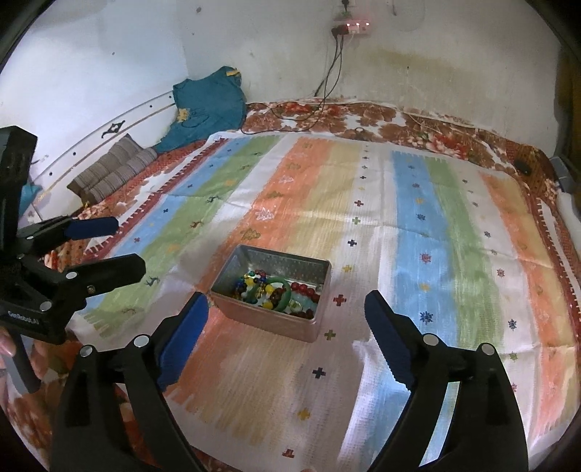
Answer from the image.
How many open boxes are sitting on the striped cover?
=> One
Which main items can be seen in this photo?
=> Striped bedding, an open box of small colourful items, cushions, a wall outlet with cords, a gripper
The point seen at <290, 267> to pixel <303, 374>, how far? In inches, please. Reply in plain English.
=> roughly 6.0 in
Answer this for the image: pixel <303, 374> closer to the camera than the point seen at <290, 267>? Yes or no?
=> yes
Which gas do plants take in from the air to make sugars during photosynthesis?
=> Carbon dioxide
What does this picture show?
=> A black gripper reaches over a bed with a striped, star-patterned cover, where an open box holds a jumble of small colourful items.
